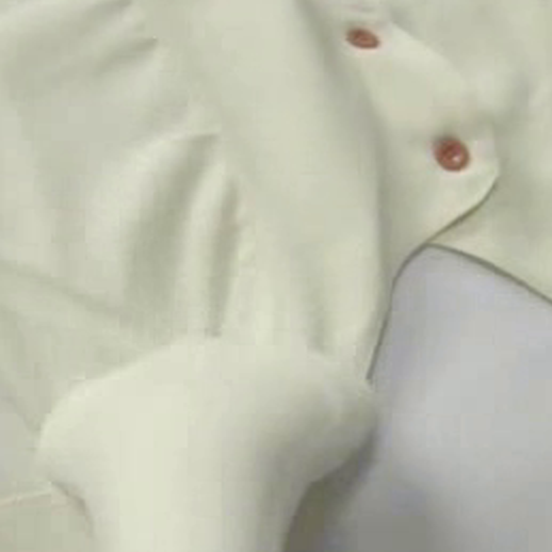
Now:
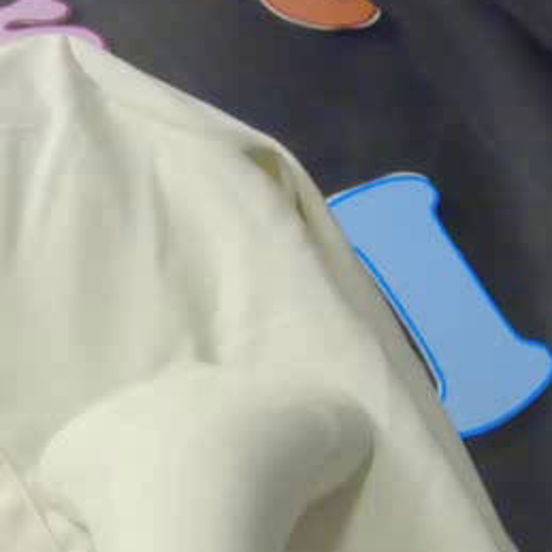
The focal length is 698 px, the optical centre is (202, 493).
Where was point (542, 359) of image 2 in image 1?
out of view
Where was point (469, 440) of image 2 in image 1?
out of view
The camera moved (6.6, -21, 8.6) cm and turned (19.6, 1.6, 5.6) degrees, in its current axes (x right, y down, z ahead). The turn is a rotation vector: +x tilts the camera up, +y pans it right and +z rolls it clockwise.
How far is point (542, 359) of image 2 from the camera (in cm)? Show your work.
Same point in image 1: out of view, so can't triangulate
Depth ≈ 60.5 cm
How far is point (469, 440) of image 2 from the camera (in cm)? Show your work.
Same point in image 1: out of view, so can't triangulate
Depth ≈ 59.3 cm
